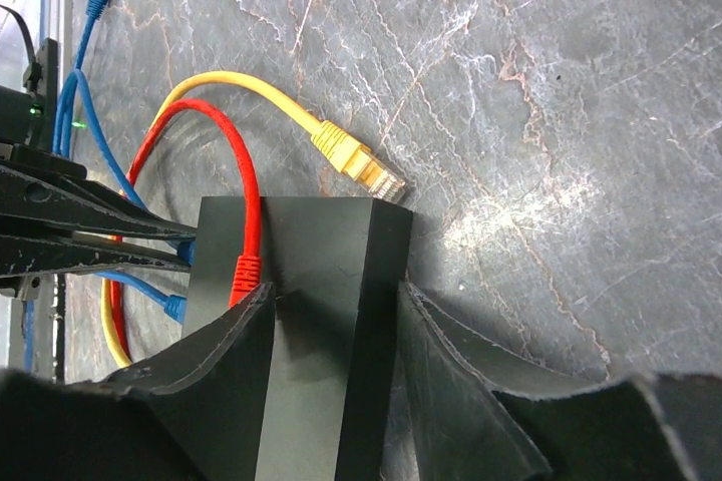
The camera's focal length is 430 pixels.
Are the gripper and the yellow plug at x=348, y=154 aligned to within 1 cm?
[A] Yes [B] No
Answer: B
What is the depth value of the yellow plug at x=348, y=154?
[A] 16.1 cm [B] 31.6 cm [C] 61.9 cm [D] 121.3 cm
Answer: A
